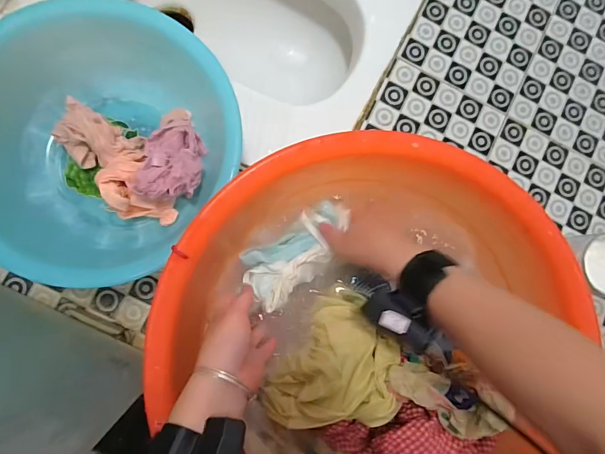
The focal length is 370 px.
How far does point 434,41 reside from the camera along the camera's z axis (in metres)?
0.575

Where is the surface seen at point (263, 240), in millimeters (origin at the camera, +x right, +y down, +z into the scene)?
(-51, 18, 483)

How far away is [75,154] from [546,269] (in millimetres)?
582

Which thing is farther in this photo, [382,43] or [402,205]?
[382,43]

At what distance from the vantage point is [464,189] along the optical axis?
44.3cm

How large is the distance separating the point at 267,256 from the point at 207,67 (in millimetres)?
235

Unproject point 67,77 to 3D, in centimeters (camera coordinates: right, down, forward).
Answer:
(-29.7, -18.9, 46.8)

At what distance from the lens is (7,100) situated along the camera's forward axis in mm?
441

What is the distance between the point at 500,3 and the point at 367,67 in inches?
9.21

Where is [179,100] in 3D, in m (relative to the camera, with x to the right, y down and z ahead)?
(-0.167, -0.170, 0.503)

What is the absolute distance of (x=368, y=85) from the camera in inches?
21.87

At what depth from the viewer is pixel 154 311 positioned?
13.87 inches

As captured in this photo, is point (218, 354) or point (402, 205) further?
point (402, 205)

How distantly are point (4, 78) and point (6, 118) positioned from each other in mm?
47

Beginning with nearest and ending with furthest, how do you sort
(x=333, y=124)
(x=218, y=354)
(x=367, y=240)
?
(x=218, y=354)
(x=367, y=240)
(x=333, y=124)

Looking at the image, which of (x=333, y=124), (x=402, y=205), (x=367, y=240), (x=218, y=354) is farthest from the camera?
(x=333, y=124)

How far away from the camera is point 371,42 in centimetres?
56.5

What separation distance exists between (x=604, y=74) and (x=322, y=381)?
2.035 feet

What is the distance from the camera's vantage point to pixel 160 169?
0.439 metres

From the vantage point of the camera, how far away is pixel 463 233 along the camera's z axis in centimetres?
48.9

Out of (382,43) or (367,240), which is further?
(382,43)

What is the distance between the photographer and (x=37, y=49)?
16.92 inches

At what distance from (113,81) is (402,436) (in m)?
0.558
